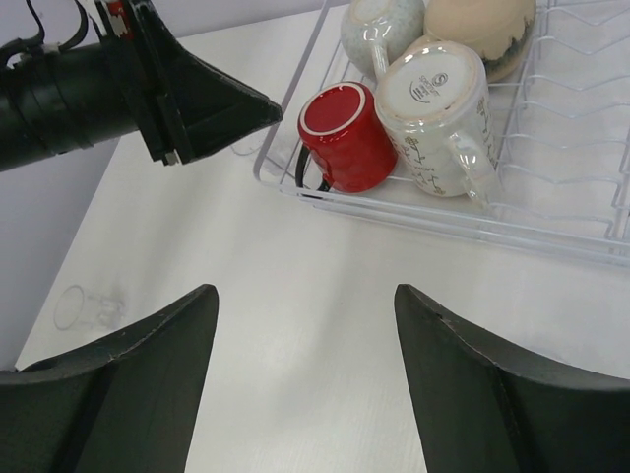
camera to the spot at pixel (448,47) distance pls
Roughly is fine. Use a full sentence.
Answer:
The range from the camera to the spot at pixel (448,47) is 30 centimeters.
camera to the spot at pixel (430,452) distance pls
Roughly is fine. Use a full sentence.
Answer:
The range from the camera to the spot at pixel (430,452) is 11 centimeters.
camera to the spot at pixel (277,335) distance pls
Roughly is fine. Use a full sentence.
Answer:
The range from the camera to the spot at pixel (277,335) is 45 centimeters.
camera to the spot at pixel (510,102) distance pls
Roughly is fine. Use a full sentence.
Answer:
The range from the camera to the spot at pixel (510,102) is 41 centimeters.
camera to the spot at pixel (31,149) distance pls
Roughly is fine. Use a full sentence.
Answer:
The range from the camera to the spot at pixel (31,149) is 23 centimeters.
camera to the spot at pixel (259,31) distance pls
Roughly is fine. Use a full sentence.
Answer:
The range from the camera to the spot at pixel (259,31) is 68 centimeters.
